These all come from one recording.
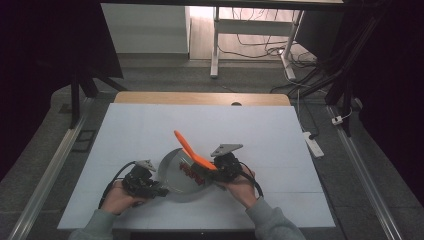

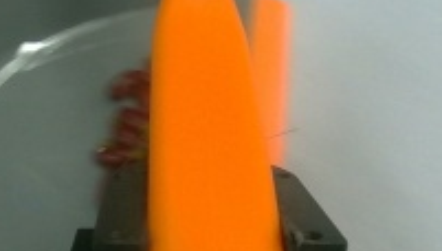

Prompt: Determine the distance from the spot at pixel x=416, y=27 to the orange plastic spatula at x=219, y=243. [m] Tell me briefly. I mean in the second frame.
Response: Close to 0.172 m.

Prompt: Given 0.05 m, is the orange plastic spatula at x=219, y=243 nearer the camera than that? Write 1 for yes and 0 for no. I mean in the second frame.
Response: 0

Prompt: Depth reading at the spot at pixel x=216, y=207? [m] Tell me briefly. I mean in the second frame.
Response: About 0.082 m.

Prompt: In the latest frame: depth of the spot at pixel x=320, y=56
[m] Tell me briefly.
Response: Roughly 0.209 m.

